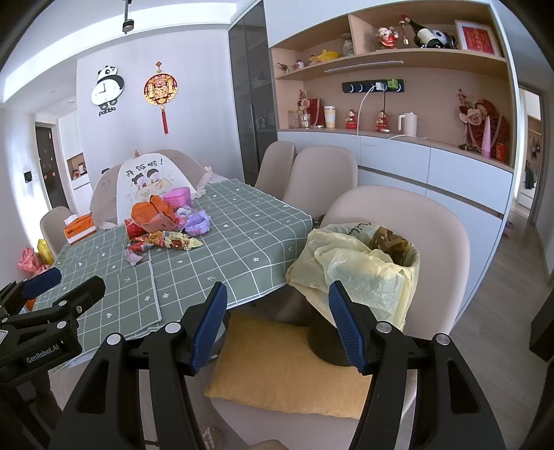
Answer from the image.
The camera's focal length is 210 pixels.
Question: Could you estimate how far the point at (243, 406) is from the camera? (in cm)
Answer: 38.8cm

Question: Give the range difference of the point at (389, 106) relative to the point at (415, 236). (in cm)
Answer: 65.1cm

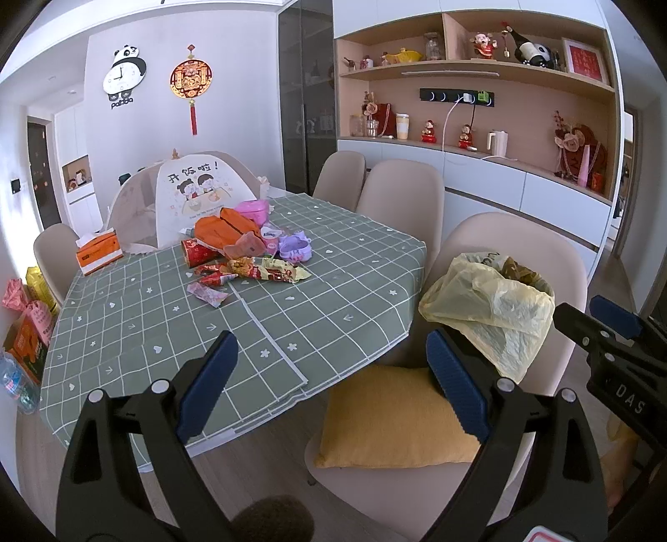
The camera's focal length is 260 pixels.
Question: Could you estimate how far the point at (394, 84) is from the camera? (in cm)
Answer: 138.8cm

Question: Give the range difference of the point at (298, 146) relative to the point at (286, 209). (in cm)
Answer: 124.2cm

